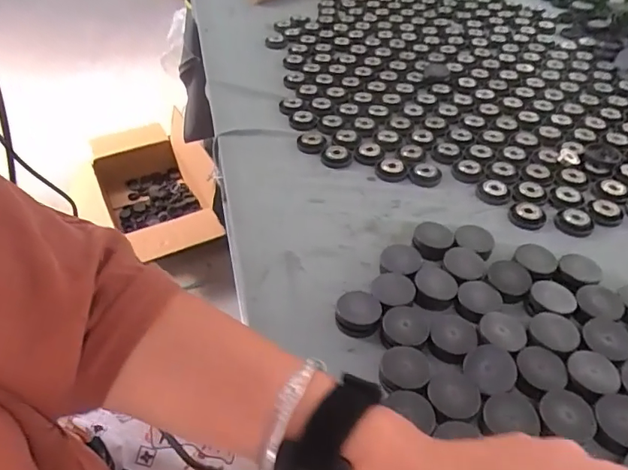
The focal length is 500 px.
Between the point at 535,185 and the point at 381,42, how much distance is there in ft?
1.14

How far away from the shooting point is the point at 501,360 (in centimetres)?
34.2

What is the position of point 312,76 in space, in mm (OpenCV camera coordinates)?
(-3, -207, 657)

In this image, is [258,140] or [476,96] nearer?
[258,140]

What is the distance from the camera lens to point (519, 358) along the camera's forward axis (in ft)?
1.14

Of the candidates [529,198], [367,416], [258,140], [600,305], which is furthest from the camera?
[258,140]

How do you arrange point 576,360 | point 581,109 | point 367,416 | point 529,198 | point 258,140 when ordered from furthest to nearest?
point 581,109, point 258,140, point 529,198, point 576,360, point 367,416

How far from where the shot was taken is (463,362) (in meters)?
0.35

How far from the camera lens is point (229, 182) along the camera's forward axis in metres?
0.50

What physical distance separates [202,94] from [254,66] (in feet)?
1.36

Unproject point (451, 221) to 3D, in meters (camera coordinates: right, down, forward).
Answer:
(0.126, -0.013, 0.467)

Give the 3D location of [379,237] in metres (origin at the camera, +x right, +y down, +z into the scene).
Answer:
(0.059, 0.002, 0.453)

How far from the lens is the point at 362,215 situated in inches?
18.70

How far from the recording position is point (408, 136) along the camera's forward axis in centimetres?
56.6

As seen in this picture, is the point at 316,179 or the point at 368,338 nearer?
the point at 368,338

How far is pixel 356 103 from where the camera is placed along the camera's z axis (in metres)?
0.61

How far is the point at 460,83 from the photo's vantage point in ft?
2.15

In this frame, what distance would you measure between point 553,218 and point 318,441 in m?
0.36

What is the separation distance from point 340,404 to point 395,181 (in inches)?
12.49

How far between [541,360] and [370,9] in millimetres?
672

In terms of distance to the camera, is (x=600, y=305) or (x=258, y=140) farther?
(x=258, y=140)

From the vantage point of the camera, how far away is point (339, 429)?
0.22 meters

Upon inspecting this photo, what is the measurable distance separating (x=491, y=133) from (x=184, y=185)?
1165mm
